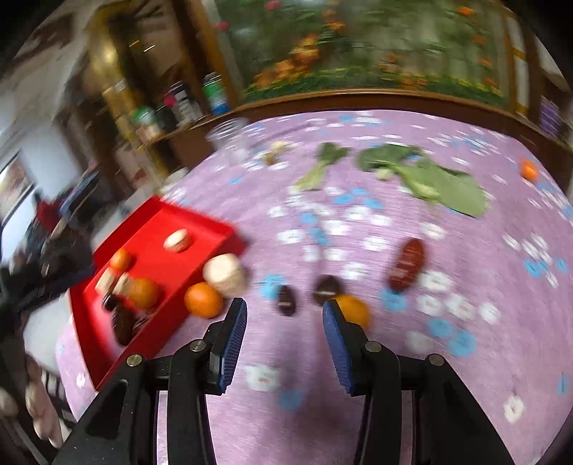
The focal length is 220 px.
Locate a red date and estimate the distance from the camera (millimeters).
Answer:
[408, 264], 149 millimeters

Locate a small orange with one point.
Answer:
(528, 169)

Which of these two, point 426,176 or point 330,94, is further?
point 330,94

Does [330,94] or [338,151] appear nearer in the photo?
[338,151]

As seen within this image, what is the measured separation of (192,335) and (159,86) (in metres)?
2.339

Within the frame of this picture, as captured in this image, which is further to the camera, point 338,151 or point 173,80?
point 173,80

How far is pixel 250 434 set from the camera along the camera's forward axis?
11.2 centimetres

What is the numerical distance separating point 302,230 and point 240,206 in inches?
4.45

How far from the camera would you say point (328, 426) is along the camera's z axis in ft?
0.350

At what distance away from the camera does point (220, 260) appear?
198mm

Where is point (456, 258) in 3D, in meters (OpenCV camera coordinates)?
(0.167, 0.011, 0.163)

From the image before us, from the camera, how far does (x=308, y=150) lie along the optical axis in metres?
0.382

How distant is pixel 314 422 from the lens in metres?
0.111

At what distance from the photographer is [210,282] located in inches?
7.42

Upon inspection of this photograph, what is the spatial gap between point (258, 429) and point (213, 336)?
0.098 meters

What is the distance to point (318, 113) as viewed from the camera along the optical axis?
21.14 inches

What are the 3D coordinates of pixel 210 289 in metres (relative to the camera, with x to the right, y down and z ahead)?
(-0.063, 0.037, 0.181)

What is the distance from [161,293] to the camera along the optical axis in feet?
0.730

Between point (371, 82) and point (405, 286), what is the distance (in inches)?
48.95
